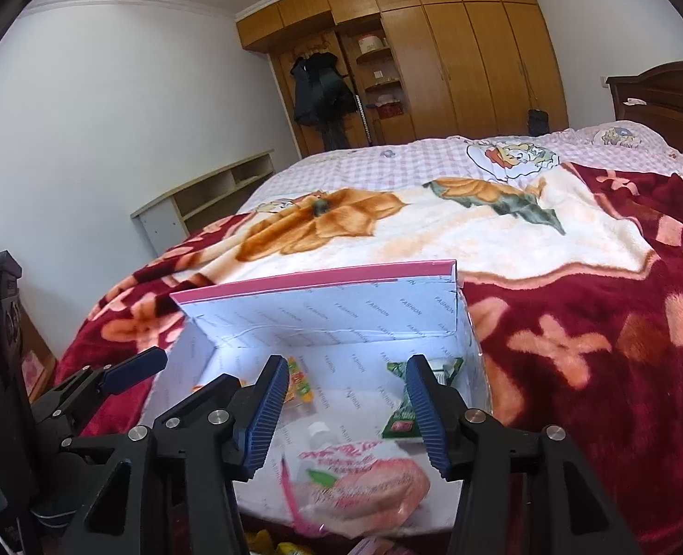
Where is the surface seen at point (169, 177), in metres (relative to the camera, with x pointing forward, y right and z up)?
(1.565, -1.138, 0.672)

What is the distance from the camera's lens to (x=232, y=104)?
84.98 inches

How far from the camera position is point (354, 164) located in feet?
2.960

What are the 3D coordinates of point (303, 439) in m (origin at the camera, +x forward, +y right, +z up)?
(0.197, -0.030, -0.127)

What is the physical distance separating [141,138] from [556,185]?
2.039 metres

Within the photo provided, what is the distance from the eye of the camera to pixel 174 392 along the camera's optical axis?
24.4 cm

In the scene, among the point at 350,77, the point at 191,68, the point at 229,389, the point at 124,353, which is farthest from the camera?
the point at 350,77

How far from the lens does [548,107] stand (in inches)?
71.11

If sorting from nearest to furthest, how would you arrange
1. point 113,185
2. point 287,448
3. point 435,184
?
1. point 287,448
2. point 435,184
3. point 113,185

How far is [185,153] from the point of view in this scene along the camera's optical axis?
66.18 inches

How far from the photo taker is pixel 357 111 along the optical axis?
2.815 meters

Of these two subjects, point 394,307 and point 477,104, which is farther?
point 477,104

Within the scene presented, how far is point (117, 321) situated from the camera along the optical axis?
1.196 ft

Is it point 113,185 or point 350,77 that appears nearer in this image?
point 113,185

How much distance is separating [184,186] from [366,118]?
90.47 inches

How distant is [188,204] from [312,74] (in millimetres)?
2233

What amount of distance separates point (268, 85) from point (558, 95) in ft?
10.162

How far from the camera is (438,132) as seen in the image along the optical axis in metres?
2.333

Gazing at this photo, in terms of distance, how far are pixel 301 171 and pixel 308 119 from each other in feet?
7.805

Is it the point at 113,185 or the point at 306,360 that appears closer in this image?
the point at 306,360

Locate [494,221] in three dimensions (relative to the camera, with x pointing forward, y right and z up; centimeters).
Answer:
(42.0, 25.3, 9.4)

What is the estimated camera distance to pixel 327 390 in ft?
0.752

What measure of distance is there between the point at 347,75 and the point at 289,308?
128.56 inches
